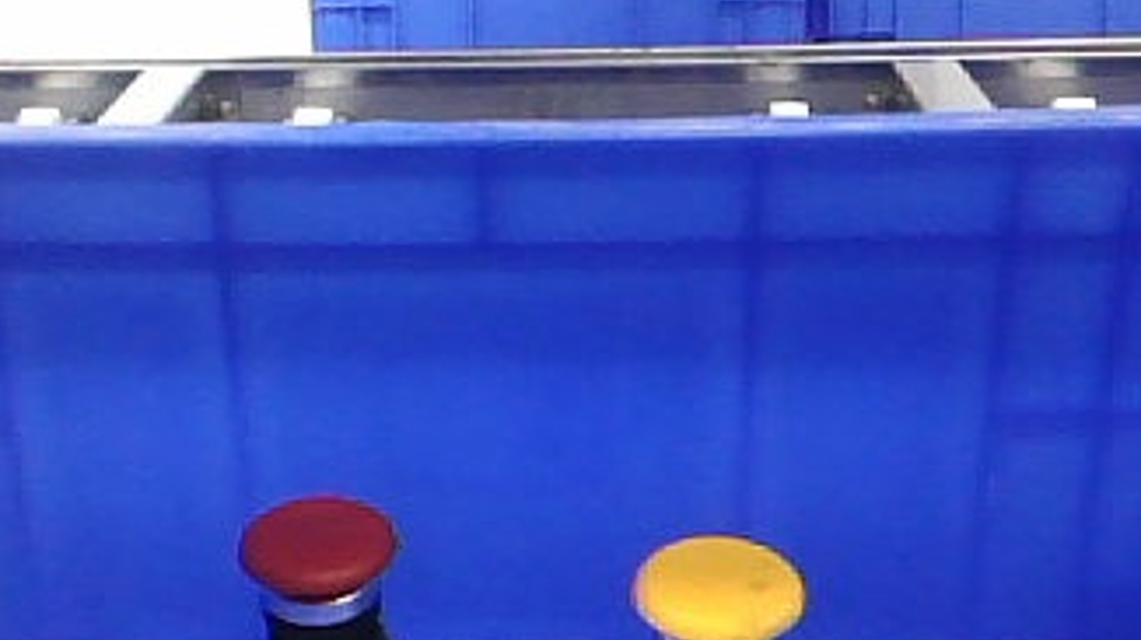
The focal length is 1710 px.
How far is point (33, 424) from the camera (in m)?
0.46
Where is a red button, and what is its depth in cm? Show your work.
Pixel: (316, 547)
Opposite edges: (239, 549), (393, 549)
Apparent size = 393 - 239 = 154 px
Actual size ≈ 3.6 cm
Depth = focal length * actual size / apparent size = 1710 * 3.6 / 154 = 40.0 cm
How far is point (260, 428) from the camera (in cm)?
45.7
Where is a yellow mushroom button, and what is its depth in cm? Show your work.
Pixel: (715, 592)
Opposite edges: (635, 594), (803, 594)
Apparent size = 803 - 635 = 168 px
Actual size ≈ 3.7 cm
Depth = focal length * actual size / apparent size = 1710 * 3.7 / 168 = 37.7 cm
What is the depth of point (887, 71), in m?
1.01
